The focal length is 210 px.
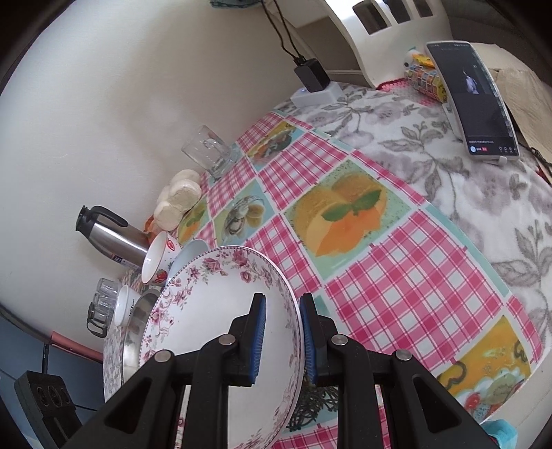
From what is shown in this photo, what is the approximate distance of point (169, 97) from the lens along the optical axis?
419mm

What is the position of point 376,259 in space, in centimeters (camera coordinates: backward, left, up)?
(-17.8, -8.7, -1.4)

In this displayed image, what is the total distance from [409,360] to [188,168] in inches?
26.56

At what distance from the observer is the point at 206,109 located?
48.1cm

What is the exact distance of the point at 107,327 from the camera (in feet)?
2.010

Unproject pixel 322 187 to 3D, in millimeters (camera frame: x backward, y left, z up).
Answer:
(-256, -53, 70)

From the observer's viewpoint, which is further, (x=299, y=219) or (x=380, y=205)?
(x=299, y=219)

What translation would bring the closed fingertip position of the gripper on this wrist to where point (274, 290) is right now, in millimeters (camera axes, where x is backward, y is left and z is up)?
(-22, 5, 3)

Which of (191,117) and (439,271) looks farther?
(191,117)

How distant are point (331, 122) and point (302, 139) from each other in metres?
0.060

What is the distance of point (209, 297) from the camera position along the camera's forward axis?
0.196m

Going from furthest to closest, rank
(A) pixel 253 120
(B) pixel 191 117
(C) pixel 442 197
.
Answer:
(A) pixel 253 120 → (B) pixel 191 117 → (C) pixel 442 197

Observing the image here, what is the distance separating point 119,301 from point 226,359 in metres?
0.568

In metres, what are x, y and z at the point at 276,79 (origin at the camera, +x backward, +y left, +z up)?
(-0.473, 0.010, 0.466)

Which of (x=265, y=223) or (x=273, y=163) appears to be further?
(x=273, y=163)

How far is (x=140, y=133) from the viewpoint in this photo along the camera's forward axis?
1.487 feet

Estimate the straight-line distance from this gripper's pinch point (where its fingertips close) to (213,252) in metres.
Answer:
0.086

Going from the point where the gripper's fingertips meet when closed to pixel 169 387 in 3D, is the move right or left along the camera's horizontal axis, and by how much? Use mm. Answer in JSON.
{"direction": "left", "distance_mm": 40}

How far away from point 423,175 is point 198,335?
11.13 inches

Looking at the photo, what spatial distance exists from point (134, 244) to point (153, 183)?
20.1 cm

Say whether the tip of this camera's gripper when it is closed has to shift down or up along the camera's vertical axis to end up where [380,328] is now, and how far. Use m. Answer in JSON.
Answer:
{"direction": "down", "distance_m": 0.032}

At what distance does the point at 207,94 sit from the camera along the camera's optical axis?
45.3 centimetres

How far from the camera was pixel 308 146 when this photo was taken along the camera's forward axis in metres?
0.316

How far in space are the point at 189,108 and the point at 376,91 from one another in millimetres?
472

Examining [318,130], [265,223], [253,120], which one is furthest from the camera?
[253,120]

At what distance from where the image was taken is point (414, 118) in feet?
0.701

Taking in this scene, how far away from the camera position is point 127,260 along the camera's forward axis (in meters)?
0.518
